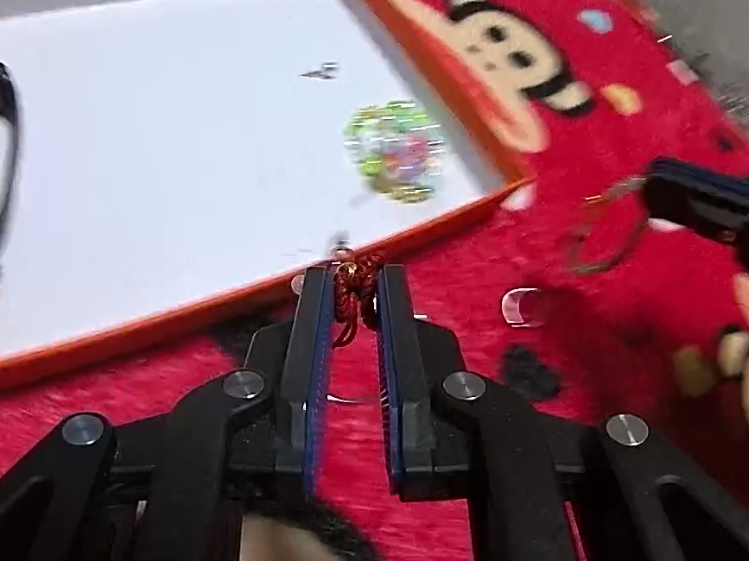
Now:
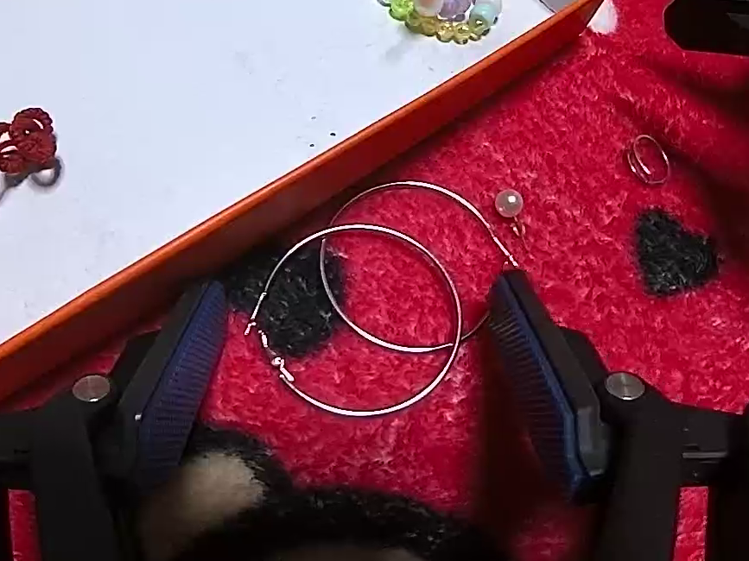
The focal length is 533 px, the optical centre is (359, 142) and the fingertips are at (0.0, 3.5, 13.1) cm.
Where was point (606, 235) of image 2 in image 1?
[481, 353]
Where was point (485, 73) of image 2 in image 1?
[420, 233]
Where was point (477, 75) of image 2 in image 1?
[414, 233]
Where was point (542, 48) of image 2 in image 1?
[465, 219]
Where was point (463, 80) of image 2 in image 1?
[403, 236]
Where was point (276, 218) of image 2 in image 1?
[262, 301]
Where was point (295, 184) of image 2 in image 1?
[284, 282]
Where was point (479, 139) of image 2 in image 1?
[405, 272]
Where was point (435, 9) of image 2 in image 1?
[395, 175]
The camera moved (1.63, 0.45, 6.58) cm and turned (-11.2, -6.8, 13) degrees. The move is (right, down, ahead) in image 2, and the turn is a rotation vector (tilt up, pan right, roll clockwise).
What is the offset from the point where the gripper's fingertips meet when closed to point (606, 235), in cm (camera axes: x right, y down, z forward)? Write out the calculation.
Same point in image 1: (481, 353)
Lens distortion: too large to triangulate
Depth by eye ≈ 14.3 cm
Right of the camera ≈ 7.2 cm
Down from the camera ≈ 2.7 cm
From the fingertips = (right, down, depth) - fingertips = (7.2, 2.7, 14.3) - (0.0, 3.5, 13.1) = (7.2, -0.8, 1.2) cm
Is that point where the fingertips would close? no
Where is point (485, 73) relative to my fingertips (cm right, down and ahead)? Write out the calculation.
Same point in image 1: (420, 233)
Lens distortion: too large to triangulate
Depth by eye ≈ 13.7 cm
Right of the camera = (x - centre x) * depth / focal length = (485 - 359) * 13.7 / 533 = 3.2 cm
Down from the camera = (y - centre y) * depth / focal length = (73 - 142) * 13.7 / 533 = -1.8 cm
From the fingertips = (right, down, depth) - fingertips = (3.2, -1.8, 13.7) - (0.0, 3.5, 13.1) = (3.2, -5.3, 0.6) cm
Is that point where the fingertips would close? no
